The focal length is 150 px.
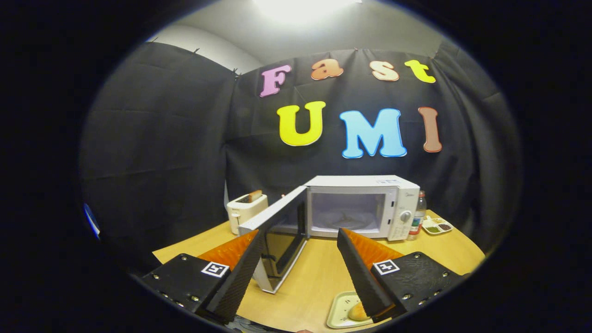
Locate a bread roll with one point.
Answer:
(357, 312)

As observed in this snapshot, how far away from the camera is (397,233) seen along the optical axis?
1.313 ft

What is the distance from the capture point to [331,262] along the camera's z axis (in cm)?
36.9

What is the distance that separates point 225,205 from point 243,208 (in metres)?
0.630

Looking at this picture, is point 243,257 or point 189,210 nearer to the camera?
point 243,257

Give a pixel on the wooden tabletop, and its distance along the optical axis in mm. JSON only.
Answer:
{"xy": [319, 273], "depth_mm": 326}

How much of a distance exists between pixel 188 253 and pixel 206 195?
58.5cm

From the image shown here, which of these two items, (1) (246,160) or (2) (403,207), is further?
(1) (246,160)

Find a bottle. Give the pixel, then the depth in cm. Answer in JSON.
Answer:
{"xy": [418, 215], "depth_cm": 38.2}

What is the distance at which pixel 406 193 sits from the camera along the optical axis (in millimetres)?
377

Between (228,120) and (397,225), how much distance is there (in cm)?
126.5

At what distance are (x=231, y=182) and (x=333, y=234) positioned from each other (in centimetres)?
84.7

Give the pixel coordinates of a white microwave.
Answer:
(366, 203)

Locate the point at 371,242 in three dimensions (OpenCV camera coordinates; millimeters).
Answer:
(62, 69, 107)

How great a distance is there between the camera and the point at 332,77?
784 millimetres

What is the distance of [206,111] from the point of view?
0.822 m

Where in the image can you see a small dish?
(437,225)

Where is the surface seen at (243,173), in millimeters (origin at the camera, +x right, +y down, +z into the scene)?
(-388, 6, 997)

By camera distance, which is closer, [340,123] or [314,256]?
[314,256]

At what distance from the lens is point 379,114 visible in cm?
69.3

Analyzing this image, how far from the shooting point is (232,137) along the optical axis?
1.014 metres

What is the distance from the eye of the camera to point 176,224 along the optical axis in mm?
632

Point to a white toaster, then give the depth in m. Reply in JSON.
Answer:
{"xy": [245, 210], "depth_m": 0.524}
